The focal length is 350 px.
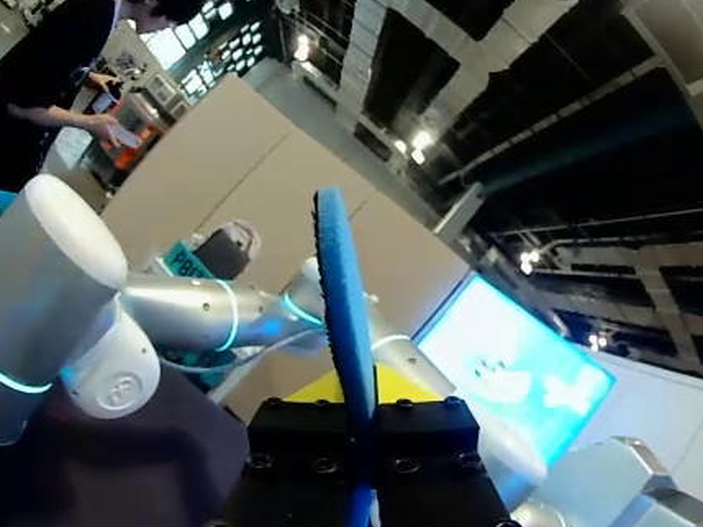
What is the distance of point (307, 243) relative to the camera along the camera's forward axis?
7.137 feet

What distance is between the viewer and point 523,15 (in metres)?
3.504

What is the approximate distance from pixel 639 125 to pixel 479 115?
327.9 cm

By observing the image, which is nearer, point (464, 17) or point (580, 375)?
point (580, 375)

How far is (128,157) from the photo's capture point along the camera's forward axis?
3.311 meters

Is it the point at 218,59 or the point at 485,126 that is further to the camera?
the point at 218,59

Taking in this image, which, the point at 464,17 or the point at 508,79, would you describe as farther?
the point at 508,79

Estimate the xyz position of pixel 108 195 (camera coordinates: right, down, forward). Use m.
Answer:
(-2.832, -0.714, 3.256)

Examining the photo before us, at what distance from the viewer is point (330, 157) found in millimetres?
2249

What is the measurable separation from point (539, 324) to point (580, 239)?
6.200m

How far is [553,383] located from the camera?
4.850ft

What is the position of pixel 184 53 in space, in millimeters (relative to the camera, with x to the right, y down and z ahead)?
(-4363, -5220, 6881)

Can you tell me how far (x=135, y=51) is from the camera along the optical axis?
5.899m

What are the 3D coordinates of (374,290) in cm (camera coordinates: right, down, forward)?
(13.9, 16.5, 210.7)

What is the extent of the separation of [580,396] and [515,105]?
540.0 centimetres

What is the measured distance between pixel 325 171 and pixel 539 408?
6.322 feet

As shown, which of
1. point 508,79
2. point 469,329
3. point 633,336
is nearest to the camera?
point 469,329

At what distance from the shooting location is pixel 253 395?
2.025 metres

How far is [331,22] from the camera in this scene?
639.2 centimetres

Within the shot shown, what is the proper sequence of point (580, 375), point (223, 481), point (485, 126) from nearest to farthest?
1. point (223, 481)
2. point (580, 375)
3. point (485, 126)

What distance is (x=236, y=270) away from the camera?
1.743 m

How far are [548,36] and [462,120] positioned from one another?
2950 millimetres

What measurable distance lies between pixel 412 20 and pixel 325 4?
2385mm
